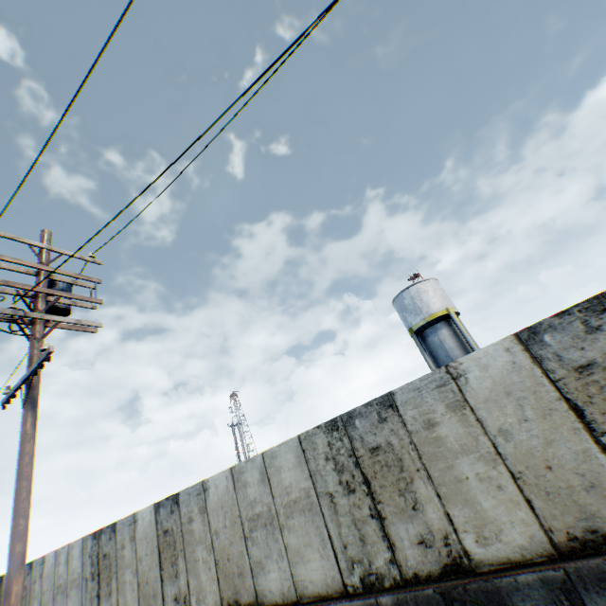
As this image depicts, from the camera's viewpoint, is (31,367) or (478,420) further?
(31,367)

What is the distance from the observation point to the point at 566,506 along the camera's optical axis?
4305mm

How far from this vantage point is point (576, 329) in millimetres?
4660

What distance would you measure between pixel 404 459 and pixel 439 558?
1.50 metres

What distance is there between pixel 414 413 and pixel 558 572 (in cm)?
266

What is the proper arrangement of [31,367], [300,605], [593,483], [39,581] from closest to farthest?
[593,483]
[31,367]
[300,605]
[39,581]

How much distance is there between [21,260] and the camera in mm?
6500

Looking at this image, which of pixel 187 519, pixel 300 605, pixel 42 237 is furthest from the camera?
pixel 187 519

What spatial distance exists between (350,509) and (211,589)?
15.3 feet

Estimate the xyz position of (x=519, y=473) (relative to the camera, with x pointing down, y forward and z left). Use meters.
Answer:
(2.64, 4.68, -3.34)

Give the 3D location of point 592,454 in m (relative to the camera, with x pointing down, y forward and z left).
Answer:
(2.14, 4.27, -4.08)

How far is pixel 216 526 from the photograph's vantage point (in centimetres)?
790

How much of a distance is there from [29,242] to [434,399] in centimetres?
925

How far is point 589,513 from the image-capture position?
13.7 feet

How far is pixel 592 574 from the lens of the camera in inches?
158

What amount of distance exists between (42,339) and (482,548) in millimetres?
8693

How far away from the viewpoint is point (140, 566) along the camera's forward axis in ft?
30.4

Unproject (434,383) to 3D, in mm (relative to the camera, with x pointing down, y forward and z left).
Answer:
(1509, 5648, -2445)

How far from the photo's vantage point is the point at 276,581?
659cm

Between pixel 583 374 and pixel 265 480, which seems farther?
pixel 265 480

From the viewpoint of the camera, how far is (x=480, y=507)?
4.86 m

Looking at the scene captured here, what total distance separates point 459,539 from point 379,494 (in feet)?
4.59

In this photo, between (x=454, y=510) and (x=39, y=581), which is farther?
(x=39, y=581)
